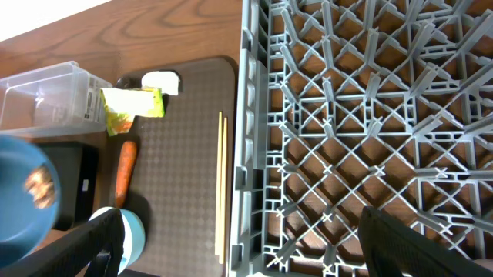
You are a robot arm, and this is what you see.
sideways offset the chopsticks seen at (x=219, y=185) vs gripper
I need it in mm. Just the number. Count right as positive. -44
what is distance of the chopsticks seen at (x=219, y=185) to the camera
I need it in mm. Just the number. 424
Robot self-check: advance 700 mm in gripper direction; still short of the white paper seen at (x=159, y=81)? Write 1 for yes and 0 for no. 0
Is the target, the white paper seen at (x=159, y=81), left or right of where the fingers are? left
